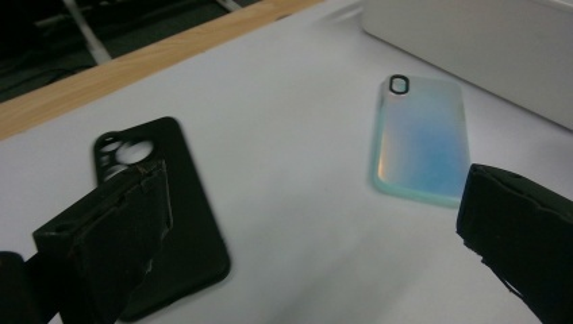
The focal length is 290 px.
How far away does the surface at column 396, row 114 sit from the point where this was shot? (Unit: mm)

283 millimeters.

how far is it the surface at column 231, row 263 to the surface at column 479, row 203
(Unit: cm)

16.2 centimeters.

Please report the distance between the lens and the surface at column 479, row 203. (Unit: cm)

7.9 centimeters.

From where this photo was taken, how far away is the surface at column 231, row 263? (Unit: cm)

20.0 centimeters.

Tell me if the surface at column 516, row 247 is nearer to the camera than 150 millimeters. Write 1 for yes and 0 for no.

1

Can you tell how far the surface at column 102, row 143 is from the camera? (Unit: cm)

25.4 centimeters.

